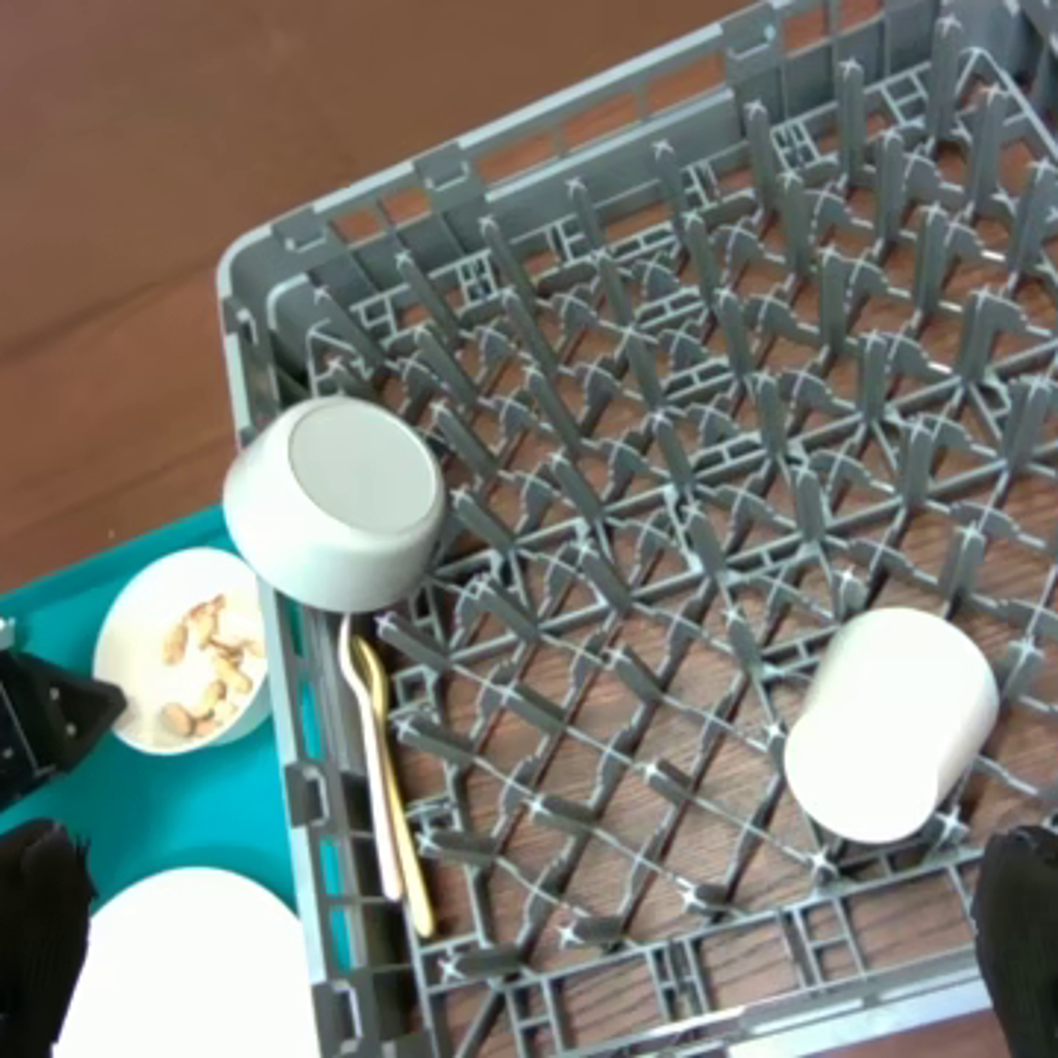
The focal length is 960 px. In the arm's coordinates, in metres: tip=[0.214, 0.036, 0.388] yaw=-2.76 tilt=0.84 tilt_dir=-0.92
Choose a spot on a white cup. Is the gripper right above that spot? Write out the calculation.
White cup: at (886, 736)
Going straight down, the gripper lands at: (771, 890)
Offset right in the image ≈ 0.052 m
Offset up in the image ≈ 0.052 m
Image right, in the arm's axes = (cos(yaw), sin(yaw)) = (cos(-2.76), sin(-2.76)) = (-0.928, -0.372)
Image up, in the arm's axes = (-sin(yaw), cos(yaw)) = (0.372, -0.928)
Move = offset right * image right + offset up * image up = 0.052 * (-0.928, -0.372) + 0.052 * (0.372, -0.928) = (-0.029, -0.068) m
Goal = tip + move = (0.214, 0.036) + (-0.029, -0.068) = (0.185, -0.032) m
Distance to move = sqrt((-0.029)^2 + (-0.068)^2) = 0.074 m
Lined up (within 0.02 m)? 0.074 >= 0.02, so no
